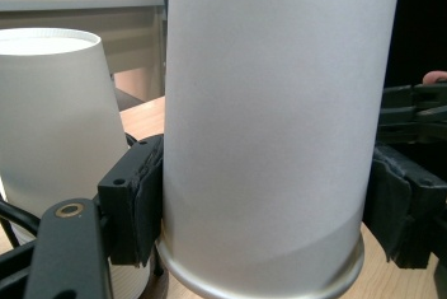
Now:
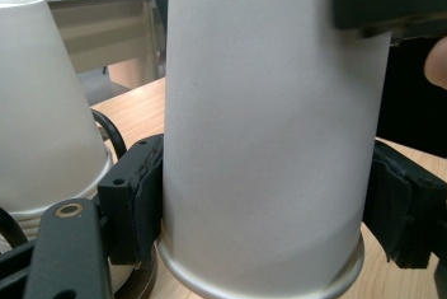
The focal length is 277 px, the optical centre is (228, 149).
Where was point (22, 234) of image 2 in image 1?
hidden
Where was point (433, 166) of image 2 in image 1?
hidden
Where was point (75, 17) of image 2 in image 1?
[87, 25]
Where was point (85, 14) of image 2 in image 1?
[97, 23]
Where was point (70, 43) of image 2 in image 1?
hidden
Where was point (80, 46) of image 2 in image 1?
hidden
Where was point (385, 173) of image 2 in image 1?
on the gripper
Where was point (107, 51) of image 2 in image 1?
[115, 60]
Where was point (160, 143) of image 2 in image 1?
on the gripper
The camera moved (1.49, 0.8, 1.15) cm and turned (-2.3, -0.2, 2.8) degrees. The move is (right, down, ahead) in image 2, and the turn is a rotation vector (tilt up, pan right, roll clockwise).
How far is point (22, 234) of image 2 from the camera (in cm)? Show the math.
In image 1: hidden, so can't triangulate
Depth ~ 12.5 cm
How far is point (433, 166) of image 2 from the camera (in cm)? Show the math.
In image 1: hidden, so can't triangulate
Depth ~ 35.9 cm
